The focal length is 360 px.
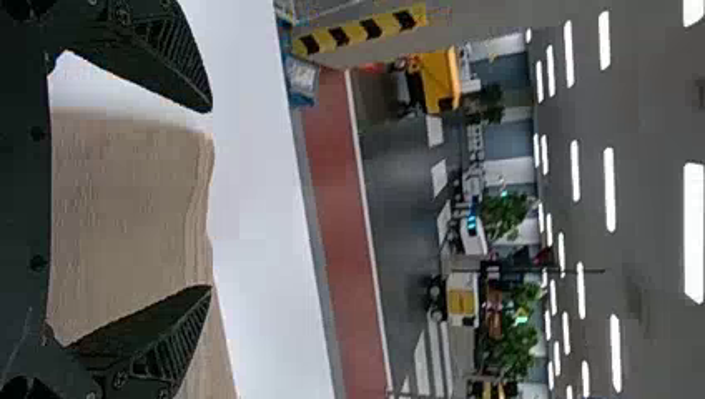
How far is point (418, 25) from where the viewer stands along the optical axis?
74.77 inches

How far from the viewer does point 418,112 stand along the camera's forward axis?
4.668 meters

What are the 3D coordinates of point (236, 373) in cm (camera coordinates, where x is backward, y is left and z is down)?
(-36.7, 11.9, 18.0)

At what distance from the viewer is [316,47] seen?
211.0cm

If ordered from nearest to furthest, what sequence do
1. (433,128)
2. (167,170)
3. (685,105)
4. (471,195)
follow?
1. (167,170)
2. (685,105)
3. (433,128)
4. (471,195)

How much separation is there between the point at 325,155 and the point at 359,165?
65.6cm

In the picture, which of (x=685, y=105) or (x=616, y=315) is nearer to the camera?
(x=685, y=105)

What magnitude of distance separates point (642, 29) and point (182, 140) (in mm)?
5277

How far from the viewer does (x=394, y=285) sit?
401.6 centimetres

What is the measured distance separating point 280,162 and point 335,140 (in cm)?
236.1

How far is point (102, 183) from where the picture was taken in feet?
0.851

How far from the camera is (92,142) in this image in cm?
25.4

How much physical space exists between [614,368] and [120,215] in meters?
7.221

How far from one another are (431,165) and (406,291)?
2935mm

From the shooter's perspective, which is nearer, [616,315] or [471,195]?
[616,315]

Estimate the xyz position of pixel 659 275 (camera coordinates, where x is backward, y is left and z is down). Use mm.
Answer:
(-3991, -3434, 866)

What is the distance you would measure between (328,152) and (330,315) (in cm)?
117.5

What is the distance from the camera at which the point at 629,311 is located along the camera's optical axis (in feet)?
16.355

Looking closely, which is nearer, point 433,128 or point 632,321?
point 632,321

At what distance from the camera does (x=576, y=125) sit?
23.839ft

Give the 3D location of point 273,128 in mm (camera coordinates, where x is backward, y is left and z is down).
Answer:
(-454, 100, -87)

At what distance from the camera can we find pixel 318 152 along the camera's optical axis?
2.493 meters

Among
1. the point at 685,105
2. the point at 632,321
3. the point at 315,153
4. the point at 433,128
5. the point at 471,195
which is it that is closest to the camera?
the point at 315,153
